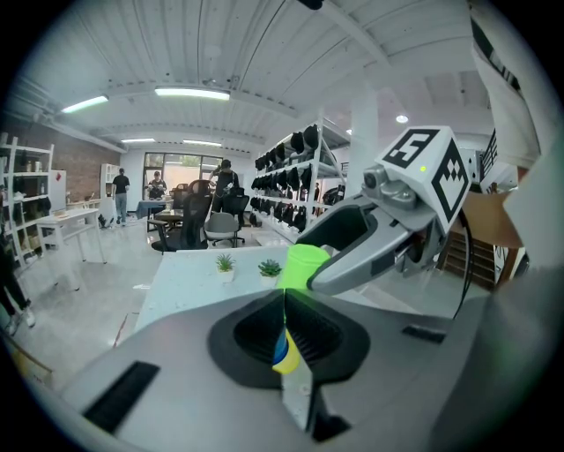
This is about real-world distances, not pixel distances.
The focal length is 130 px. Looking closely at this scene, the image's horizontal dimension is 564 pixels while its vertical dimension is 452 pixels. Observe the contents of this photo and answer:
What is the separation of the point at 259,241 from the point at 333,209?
2.542 m

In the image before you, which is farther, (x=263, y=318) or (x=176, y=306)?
(x=176, y=306)

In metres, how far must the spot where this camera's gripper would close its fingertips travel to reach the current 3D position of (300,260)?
0.024

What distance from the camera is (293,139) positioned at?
4.408 feet

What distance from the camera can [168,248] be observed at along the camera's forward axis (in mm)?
1095

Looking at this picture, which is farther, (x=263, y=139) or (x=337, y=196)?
(x=263, y=139)

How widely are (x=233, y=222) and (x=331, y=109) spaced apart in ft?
8.207

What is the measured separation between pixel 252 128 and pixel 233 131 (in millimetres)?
682

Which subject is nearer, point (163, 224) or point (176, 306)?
point (176, 306)

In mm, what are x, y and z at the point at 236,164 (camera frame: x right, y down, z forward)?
(-1884, -2411, 4931)

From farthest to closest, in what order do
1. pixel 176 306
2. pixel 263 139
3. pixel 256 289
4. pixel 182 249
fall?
pixel 263 139, pixel 182 249, pixel 256 289, pixel 176 306

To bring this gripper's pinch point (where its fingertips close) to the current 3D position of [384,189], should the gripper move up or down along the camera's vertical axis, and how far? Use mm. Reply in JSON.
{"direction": "up", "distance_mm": 88}

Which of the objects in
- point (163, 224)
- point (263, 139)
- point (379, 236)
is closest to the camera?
point (379, 236)

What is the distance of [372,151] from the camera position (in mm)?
1141

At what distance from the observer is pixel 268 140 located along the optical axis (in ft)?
12.407

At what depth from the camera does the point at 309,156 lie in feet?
4.686

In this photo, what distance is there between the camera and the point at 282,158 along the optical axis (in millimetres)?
1771

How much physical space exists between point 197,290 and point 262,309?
0.383 meters

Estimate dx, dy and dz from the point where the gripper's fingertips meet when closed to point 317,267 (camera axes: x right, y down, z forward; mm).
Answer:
(24, -14, 8)

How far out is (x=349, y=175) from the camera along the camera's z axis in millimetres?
1333

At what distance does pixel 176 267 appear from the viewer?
15.91 inches

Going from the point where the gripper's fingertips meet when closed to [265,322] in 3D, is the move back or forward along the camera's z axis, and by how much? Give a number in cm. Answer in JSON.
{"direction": "back", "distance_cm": 3.4}

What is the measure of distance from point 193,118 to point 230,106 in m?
1.193

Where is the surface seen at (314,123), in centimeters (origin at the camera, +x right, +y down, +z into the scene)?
(31.7, -104.9, 116.4)

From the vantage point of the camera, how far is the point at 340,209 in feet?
0.530

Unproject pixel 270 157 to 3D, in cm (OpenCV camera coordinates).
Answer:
(-21.9, -109.9, 204.3)

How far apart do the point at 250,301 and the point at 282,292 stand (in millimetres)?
31
